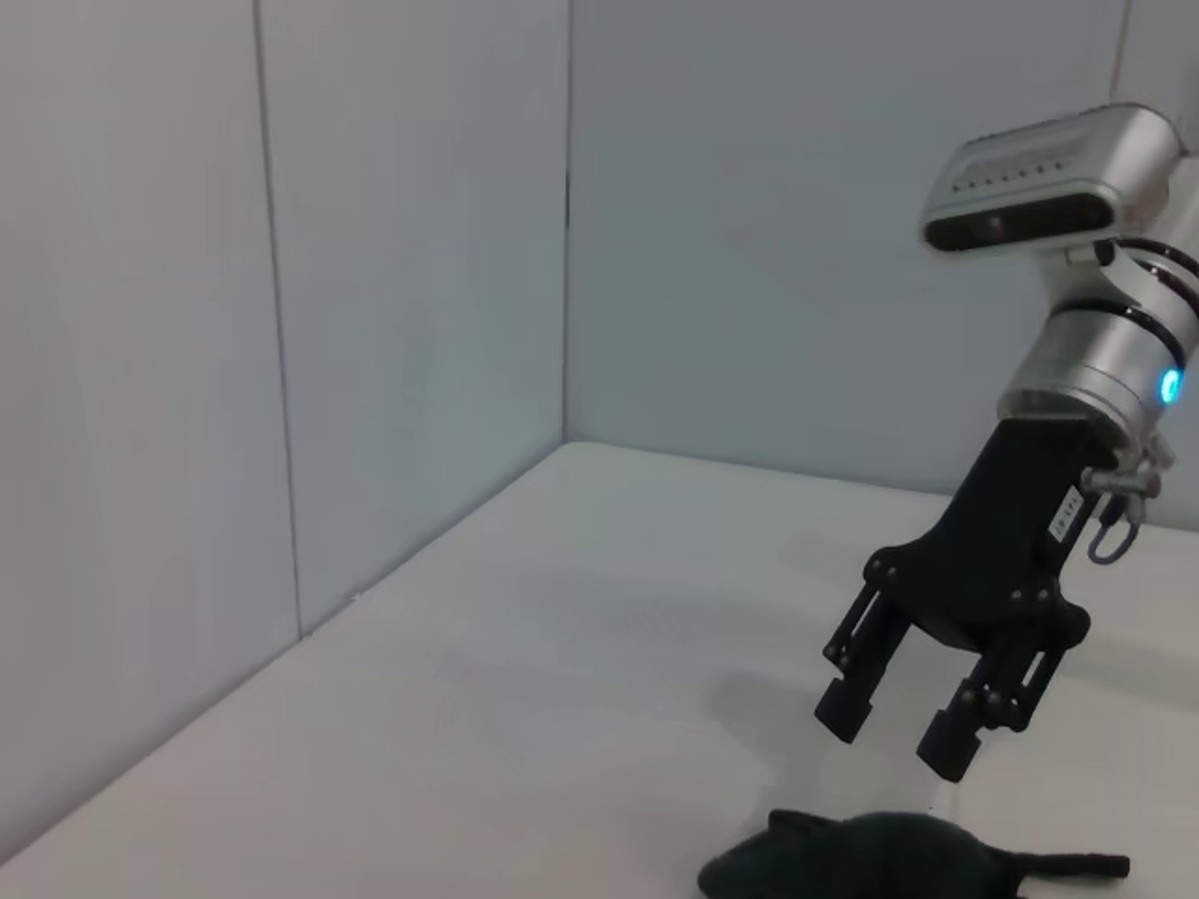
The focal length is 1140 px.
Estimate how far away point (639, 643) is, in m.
0.693
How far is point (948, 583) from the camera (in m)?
0.455
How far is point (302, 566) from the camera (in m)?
0.678
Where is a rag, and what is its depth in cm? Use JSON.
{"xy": [862, 864], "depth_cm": 48.0}
